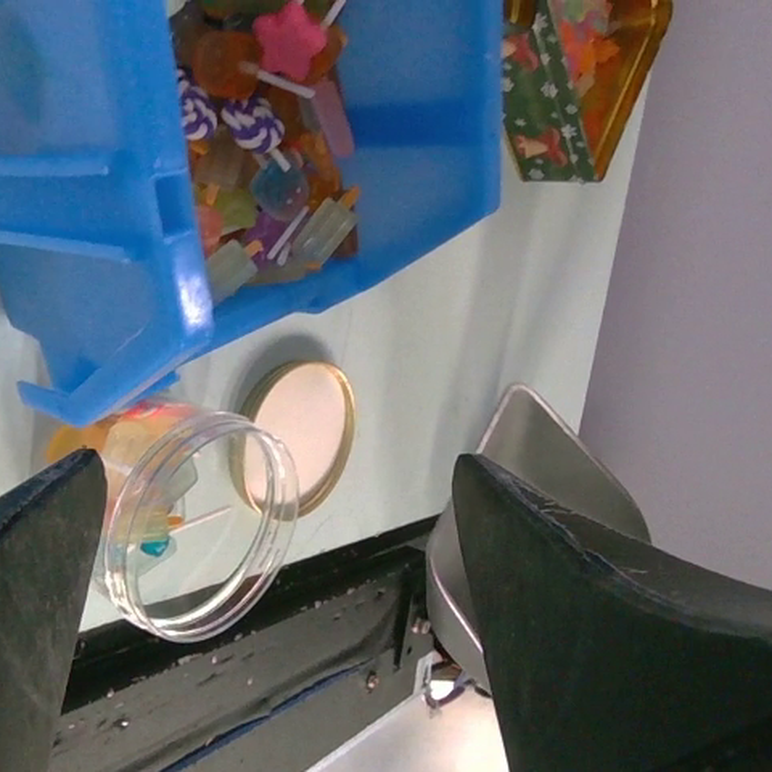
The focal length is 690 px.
Gripper aimed at the blue bin at pixel <69, 184>, within 30 millimeters? Answer yes or no.
=> No
how far sideways is the jar at pixel <193, 546> from the tool tip
(Unit: millimetres) A rough figure will do. Tell me briefly.
=> Just about 41 millimeters to the left.
How far forward along the gripper's axis does the blue bin at pixel <69, 184> sit relative to the gripper's fingertips in millimetres? A rough figure will do. Tell me briefly.
=> 55 millimeters more.
